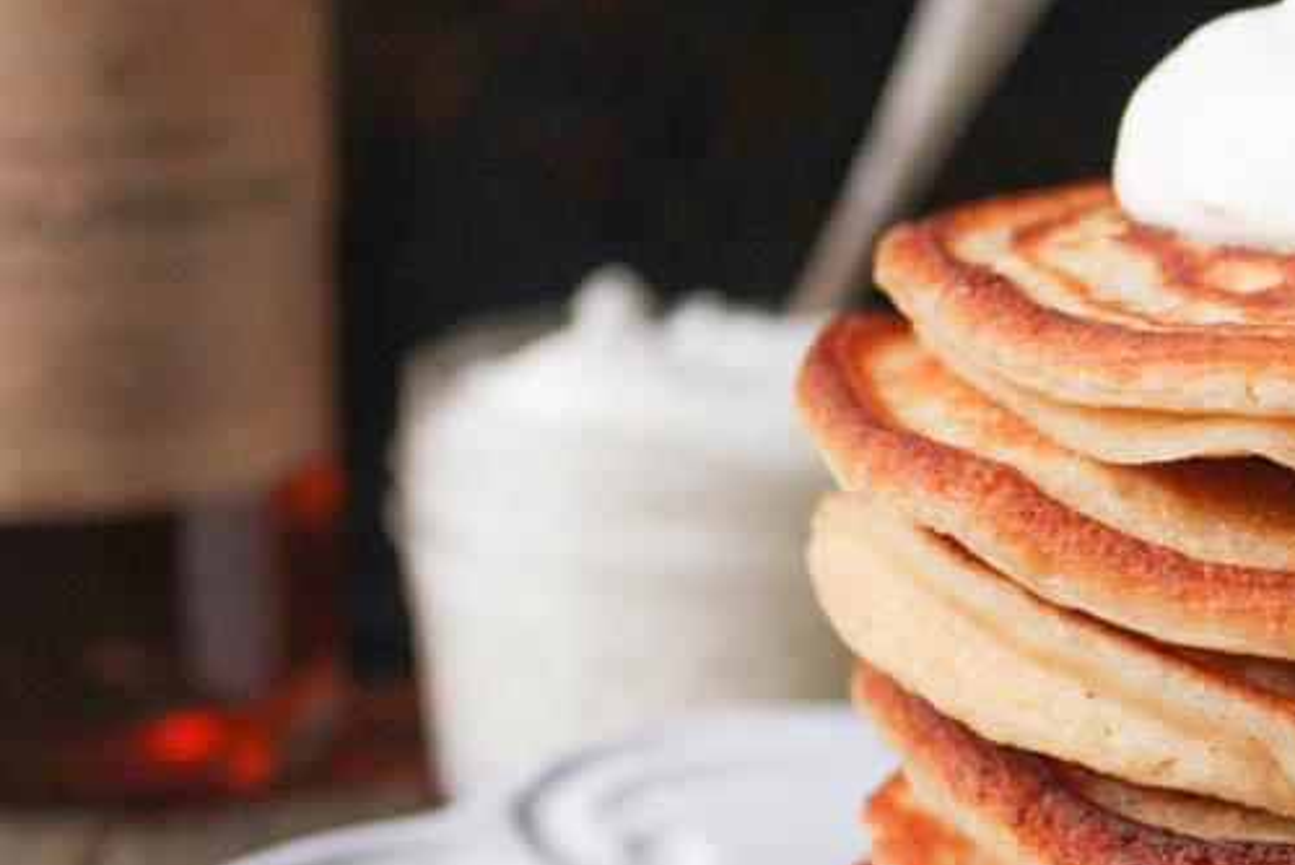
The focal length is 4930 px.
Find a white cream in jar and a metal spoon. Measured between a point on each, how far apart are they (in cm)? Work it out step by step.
White cream in jar: at (603, 526), depth ≈ 52.1 cm
Metal spoon: at (977, 1), depth ≈ 53.6 cm
Offset across the image ≈ 6.9 cm
Depth offset = 53.6 - 52.1 = 1.5 cm
Straight-line distance = √(offset across the image² + depth offset²) = √(6.9² + 1.5²) = 7.1 cm
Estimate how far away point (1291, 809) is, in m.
0.364
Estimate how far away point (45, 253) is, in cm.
52.2
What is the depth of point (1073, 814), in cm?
37.5
